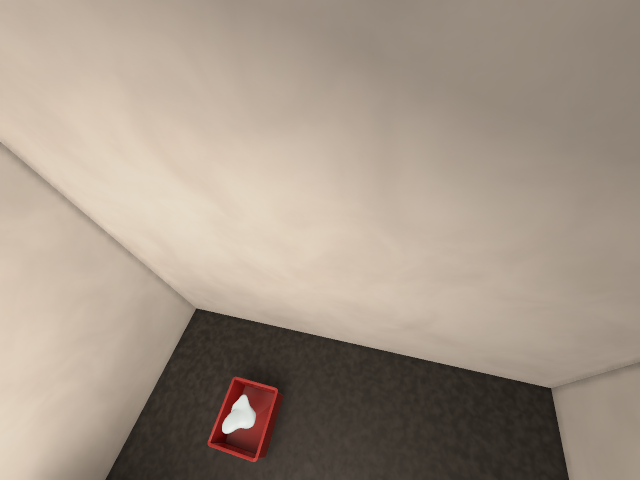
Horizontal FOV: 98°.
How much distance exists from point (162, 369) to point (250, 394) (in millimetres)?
736

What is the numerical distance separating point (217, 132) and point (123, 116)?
30.2 cm

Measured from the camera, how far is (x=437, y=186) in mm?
741

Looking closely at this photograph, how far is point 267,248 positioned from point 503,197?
89.7 cm

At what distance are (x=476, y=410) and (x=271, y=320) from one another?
4.912 ft

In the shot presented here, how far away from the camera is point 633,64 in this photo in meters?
0.451

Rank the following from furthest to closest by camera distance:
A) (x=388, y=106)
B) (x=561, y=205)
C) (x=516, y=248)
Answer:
1. (x=516, y=248)
2. (x=561, y=205)
3. (x=388, y=106)

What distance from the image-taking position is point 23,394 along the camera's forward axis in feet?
4.196

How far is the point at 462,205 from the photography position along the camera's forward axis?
77.1cm

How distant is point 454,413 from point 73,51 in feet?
7.920

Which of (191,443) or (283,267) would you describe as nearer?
(283,267)

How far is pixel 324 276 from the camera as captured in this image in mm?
1325

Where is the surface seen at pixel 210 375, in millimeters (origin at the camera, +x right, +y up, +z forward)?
(-819, -1013, 2073)

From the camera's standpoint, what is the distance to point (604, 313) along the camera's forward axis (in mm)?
1008

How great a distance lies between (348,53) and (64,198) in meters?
1.514

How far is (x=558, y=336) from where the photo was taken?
1227 mm

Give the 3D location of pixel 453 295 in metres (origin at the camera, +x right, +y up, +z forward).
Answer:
(0.563, -0.234, 1.170)

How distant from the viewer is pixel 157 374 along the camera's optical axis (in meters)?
2.076

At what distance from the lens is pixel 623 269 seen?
32.02 inches

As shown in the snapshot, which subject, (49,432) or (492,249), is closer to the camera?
(492,249)

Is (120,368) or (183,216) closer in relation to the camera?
(183,216)

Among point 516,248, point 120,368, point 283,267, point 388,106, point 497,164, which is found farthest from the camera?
point 120,368

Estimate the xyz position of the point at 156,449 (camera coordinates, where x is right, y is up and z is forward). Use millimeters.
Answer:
(-1081, -1385, 1833)
